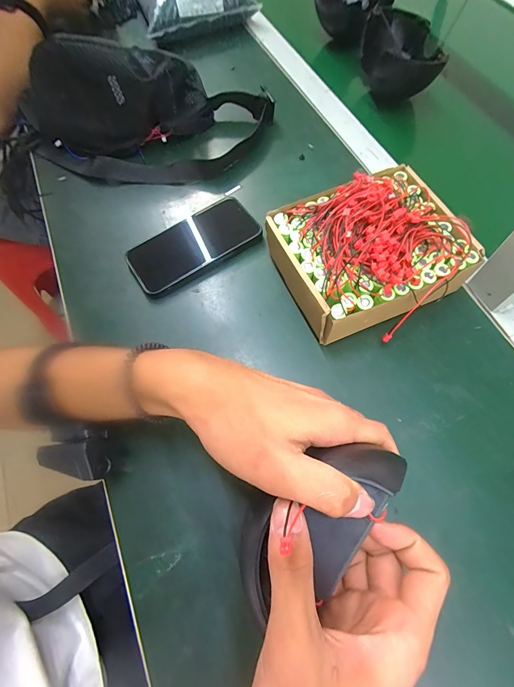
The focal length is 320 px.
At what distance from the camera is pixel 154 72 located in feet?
1.275

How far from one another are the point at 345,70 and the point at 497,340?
1.821 ft

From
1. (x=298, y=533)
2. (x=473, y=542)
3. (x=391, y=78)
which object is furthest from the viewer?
(x=391, y=78)

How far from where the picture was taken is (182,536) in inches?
9.89

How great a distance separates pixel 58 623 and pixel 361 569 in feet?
1.149

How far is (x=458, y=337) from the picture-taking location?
30.6 cm

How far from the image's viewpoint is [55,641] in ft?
1.066

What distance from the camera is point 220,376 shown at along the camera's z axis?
0.193 metres

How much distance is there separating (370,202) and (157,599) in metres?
0.370

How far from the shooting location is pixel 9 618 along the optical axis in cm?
28.6

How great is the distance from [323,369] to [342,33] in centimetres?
59.0

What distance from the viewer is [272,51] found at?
53.6 cm

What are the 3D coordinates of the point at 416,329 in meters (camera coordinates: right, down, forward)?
(0.158, -0.013, 0.311)

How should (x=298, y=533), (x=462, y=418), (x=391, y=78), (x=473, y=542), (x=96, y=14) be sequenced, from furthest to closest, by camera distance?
1. (x=96, y=14)
2. (x=391, y=78)
3. (x=462, y=418)
4. (x=473, y=542)
5. (x=298, y=533)

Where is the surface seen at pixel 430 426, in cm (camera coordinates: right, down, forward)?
(15.3, 7.4, 27.3)

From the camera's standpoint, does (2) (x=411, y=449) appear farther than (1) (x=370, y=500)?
Yes

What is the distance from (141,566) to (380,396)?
24.2 centimetres

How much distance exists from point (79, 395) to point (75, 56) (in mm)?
411

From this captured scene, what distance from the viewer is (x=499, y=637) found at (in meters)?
0.209

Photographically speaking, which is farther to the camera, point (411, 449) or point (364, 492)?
point (411, 449)

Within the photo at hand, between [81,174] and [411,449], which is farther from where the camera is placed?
[81,174]

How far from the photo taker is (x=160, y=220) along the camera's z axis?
39.8 cm

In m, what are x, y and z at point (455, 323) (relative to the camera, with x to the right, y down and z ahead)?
(0.198, -0.019, 0.313)
